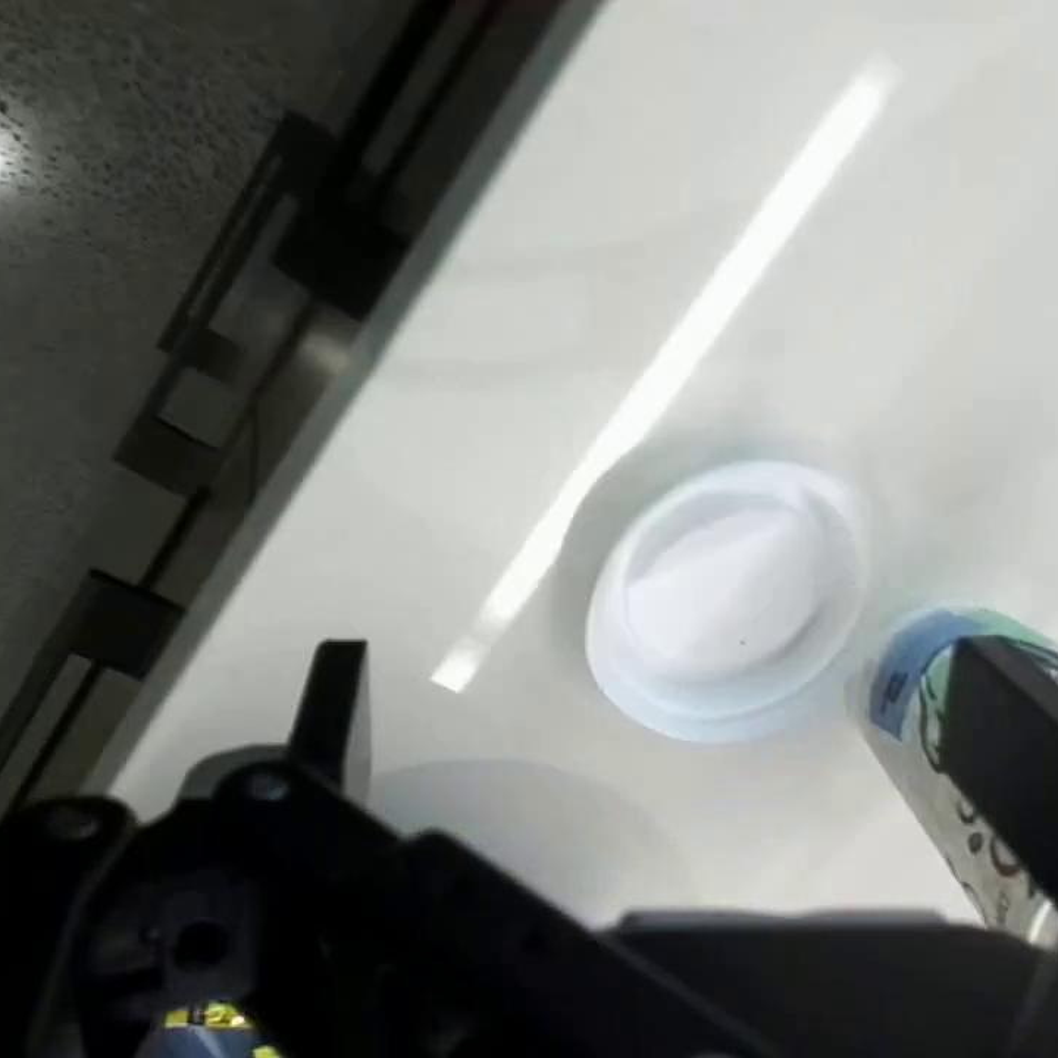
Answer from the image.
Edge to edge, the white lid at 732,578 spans 0.096m.
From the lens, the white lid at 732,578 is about 0.338m away.
